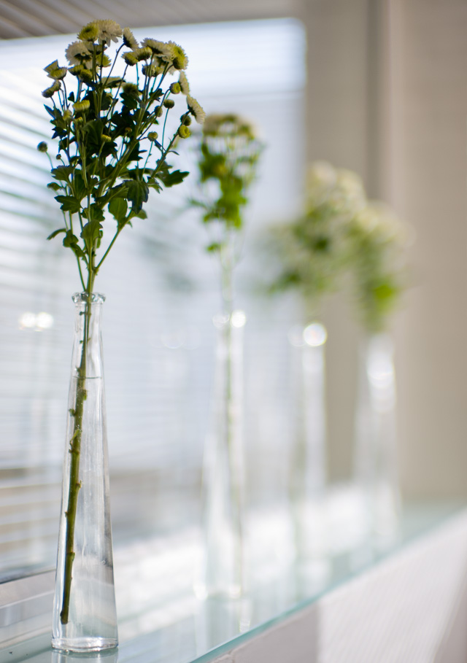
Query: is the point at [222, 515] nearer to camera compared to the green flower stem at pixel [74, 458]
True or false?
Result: False.
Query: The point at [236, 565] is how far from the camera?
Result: 0.967 m.
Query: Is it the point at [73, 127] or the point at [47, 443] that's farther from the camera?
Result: The point at [47, 443].
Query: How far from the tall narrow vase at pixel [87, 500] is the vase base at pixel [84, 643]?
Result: 0.102 m.
